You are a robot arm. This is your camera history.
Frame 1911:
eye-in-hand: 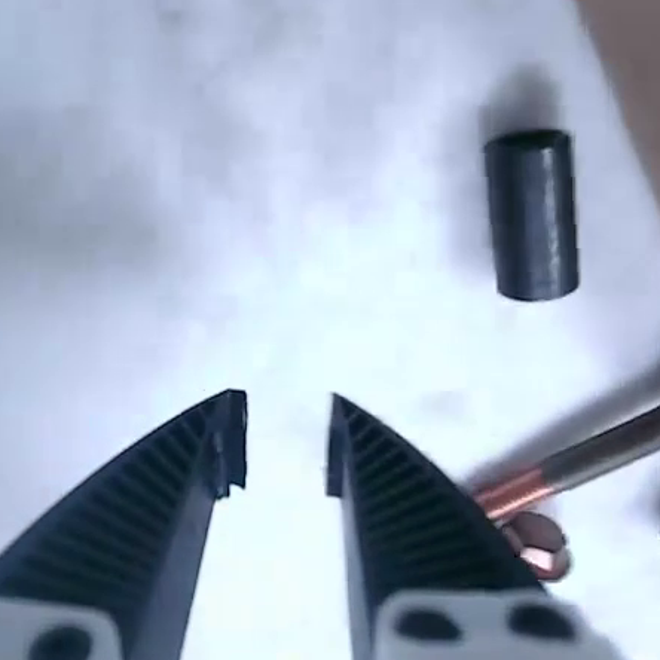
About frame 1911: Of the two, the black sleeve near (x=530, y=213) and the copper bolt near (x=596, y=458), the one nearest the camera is the black sleeve.
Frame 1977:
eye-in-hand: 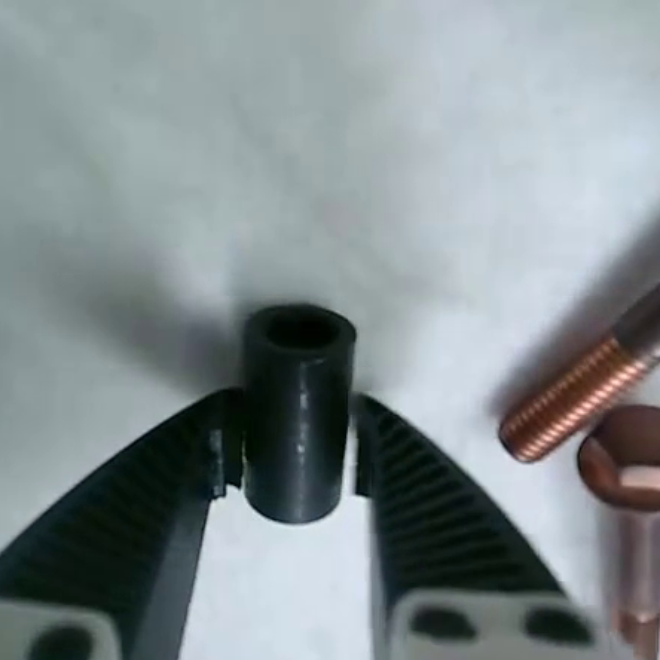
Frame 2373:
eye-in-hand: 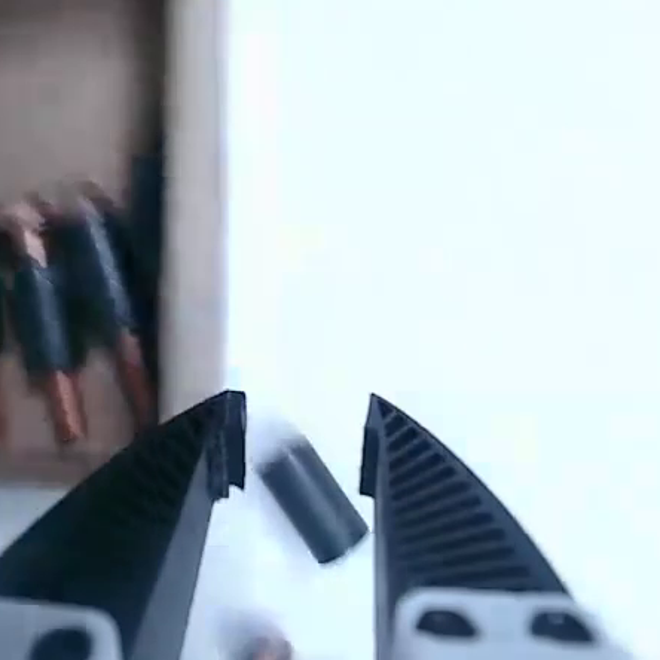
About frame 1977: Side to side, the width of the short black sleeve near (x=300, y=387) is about 1.9 centimetres.
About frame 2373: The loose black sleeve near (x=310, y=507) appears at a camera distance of 18.8 centimetres.
